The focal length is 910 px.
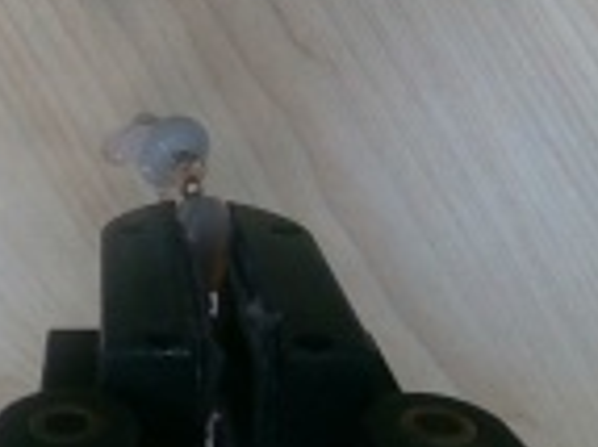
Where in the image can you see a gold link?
[194,181]

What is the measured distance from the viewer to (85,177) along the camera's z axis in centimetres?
25.8

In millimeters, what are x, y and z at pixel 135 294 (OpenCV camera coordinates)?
(-16, 7, 90)

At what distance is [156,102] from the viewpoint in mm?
261

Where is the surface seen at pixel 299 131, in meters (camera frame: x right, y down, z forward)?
(-0.001, -0.027, 0.274)

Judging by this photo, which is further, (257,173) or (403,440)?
(257,173)

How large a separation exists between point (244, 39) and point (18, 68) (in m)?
0.065

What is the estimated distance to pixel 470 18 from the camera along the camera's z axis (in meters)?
0.283

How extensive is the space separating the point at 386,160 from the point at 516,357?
7.6 cm

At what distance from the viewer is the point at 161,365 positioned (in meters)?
0.080

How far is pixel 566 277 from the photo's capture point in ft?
0.997

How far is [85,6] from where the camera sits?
251mm

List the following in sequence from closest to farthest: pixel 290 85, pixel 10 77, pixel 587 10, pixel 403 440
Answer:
pixel 403 440
pixel 10 77
pixel 290 85
pixel 587 10

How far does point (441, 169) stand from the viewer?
28.8cm

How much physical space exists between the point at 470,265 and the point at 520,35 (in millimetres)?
70

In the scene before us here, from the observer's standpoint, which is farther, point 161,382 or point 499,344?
point 499,344

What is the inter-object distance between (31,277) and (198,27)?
8.7 cm

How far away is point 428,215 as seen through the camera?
0.289 m
